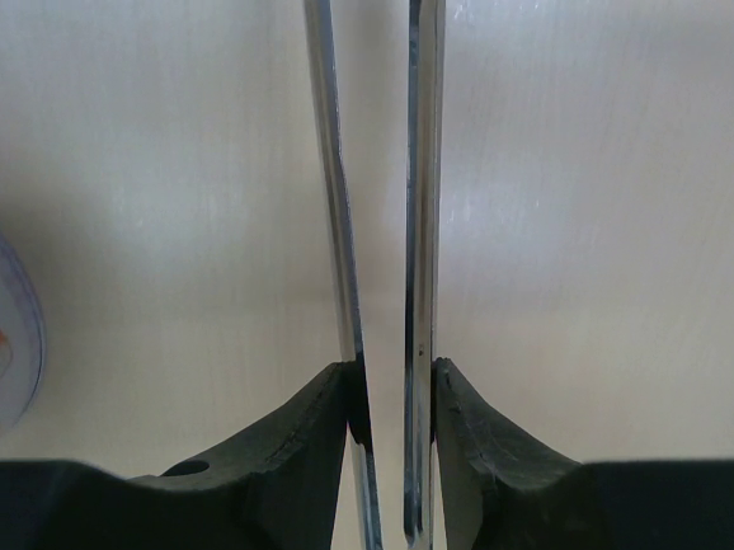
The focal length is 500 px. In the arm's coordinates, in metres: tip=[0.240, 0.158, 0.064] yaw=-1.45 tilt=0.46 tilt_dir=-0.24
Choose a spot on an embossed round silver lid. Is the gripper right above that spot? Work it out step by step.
Embossed round silver lid: at (20, 314)
Spot straight below the gripper: (386, 356)
Gap right in the picture ≈ -0.108 m
Gap up in the picture ≈ 0.018 m
Picture right, in the arm's axes = (cos(yaw), sin(yaw)) = (cos(-1.45), sin(-1.45)) = (0.121, -0.993)
Picture up, in the arm's axes = (-sin(yaw), cos(yaw)) = (0.993, 0.121)
Move = gap right × picture right + gap up × picture up = -0.108 × (0.121, -0.993) + 0.018 × (0.993, 0.121) = (0.005, 0.109) m
Target = tip + move = (0.240, 0.158) + (0.005, 0.109) = (0.245, 0.267) m
Distance to move = √(0.005² + 0.109²) = 0.109 m
Lined up (within 0.02 m)? 0.109 ≥ 0.02, so no
